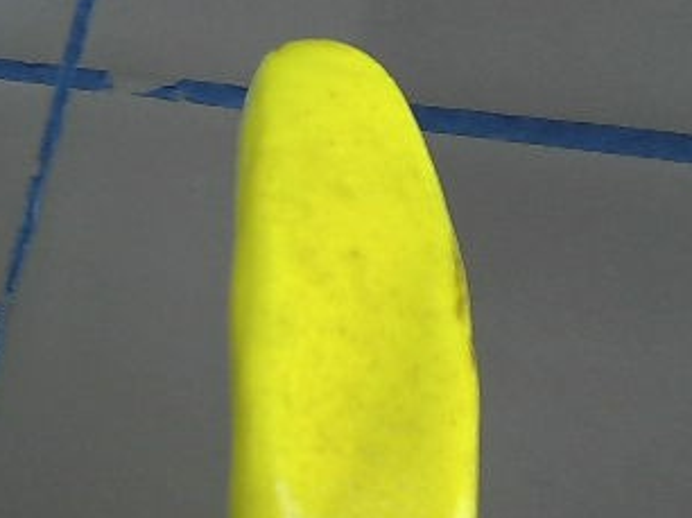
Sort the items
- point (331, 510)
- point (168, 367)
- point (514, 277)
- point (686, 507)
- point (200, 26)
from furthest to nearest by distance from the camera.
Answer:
point (200, 26), point (168, 367), point (514, 277), point (686, 507), point (331, 510)

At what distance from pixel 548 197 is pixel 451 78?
61 millimetres

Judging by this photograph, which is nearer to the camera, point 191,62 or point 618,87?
point 618,87

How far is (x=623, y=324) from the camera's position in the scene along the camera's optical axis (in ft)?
1.22

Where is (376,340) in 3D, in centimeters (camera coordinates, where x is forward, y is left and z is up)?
(13.3, -0.4, -1.0)

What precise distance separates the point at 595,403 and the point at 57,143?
0.26 m

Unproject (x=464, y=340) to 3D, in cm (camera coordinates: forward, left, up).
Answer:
(13.9, -1.5, -1.1)

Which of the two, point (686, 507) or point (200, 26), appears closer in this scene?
point (686, 507)

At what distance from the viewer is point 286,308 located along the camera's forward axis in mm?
135

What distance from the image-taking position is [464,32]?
413 mm

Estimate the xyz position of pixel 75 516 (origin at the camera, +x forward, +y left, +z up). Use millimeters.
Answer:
(426, 113, -109)

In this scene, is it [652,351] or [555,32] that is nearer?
[652,351]

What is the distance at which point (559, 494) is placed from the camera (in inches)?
14.43

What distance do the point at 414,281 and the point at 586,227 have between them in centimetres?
25.4

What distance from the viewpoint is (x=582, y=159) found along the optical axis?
15.26 inches

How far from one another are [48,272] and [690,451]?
0.27 metres

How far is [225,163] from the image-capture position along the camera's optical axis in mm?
436

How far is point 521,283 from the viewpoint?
38.5cm

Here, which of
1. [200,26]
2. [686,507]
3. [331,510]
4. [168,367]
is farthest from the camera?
[200,26]

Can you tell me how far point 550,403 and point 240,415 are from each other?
25.8cm

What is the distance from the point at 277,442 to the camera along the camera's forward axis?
12.5 cm

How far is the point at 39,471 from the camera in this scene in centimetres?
43.6
